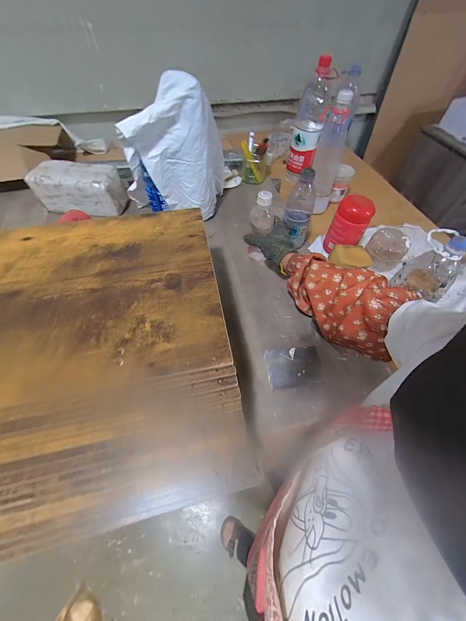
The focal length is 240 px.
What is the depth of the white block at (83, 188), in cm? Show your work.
Opposite edges: (24, 181), (126, 189)
Real size ≈ 29.9 cm
Size in the image = sqrt((126 - 24)^2 + (189 - 181)^2) = 102 px
Depth = focal length * real size / size in the image = 240 * 29.9 / 102 = 70.4 cm
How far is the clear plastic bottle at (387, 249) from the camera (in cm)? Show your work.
Opposite edges: (399, 229), (372, 270)
Real size ≈ 12.4 cm
Size in the image = sqrt((399 - 372)^2 + (270 - 229)^2) = 49 px
Depth = focal length * real size / size in the image = 240 * 12.4 / 49 = 60.7 cm
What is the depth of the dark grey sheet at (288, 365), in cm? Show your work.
Opposite edges: (266, 367), (320, 367)
Real size ≈ 10.0 cm
Size in the image = 320 - 266 = 54 px
Depth = focal length * real size / size in the image = 240 * 10.0 / 54 = 44.4 cm
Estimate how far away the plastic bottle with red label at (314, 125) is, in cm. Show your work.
Opposite edges: (329, 54), (292, 181)
Real size ≈ 40.8 cm
Size in the image = sqrt((329 - 292)^2 + (181 - 54)^2) = 132 px
Depth = focal length * real size / size in the image = 240 * 40.8 / 132 = 74.2 cm
